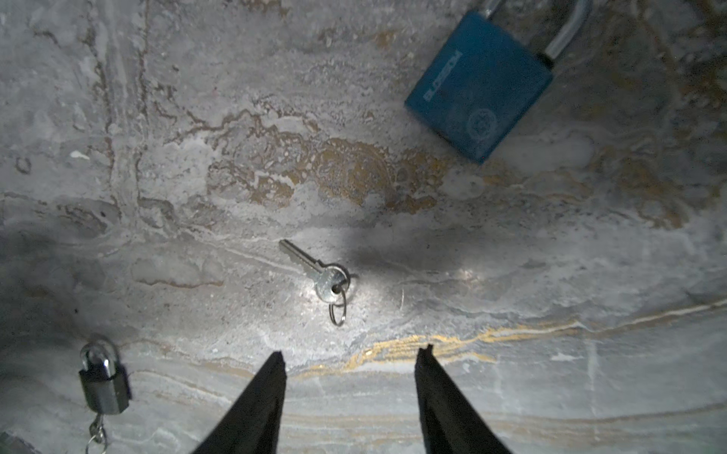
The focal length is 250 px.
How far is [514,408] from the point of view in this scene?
0.126 metres

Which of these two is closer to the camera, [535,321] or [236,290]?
[535,321]

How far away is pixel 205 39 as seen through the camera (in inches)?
4.76

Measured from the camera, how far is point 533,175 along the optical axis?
4.04 inches

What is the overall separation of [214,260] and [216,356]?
6.3 cm

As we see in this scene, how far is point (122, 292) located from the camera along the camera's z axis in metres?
0.171

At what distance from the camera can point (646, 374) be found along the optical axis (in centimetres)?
10.9

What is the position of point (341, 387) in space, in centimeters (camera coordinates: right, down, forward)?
(-0.5, 9.1, 14.7)

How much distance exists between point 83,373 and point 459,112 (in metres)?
0.287

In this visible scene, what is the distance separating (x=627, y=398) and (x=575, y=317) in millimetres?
42

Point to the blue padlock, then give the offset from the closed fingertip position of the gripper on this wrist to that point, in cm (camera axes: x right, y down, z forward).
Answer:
(478, 88), offset (4.6, -9.4, -0.5)

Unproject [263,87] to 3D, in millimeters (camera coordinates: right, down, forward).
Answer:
(-41, -59, 120)

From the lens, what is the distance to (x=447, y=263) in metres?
0.118

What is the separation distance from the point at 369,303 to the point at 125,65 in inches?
6.82

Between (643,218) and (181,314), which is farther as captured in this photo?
(181,314)

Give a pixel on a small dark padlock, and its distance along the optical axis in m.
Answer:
(104, 387), 0.180 m

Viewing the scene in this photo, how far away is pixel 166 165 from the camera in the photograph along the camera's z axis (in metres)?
0.141

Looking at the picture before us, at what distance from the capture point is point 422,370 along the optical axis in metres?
0.086

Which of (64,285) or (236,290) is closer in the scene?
(236,290)
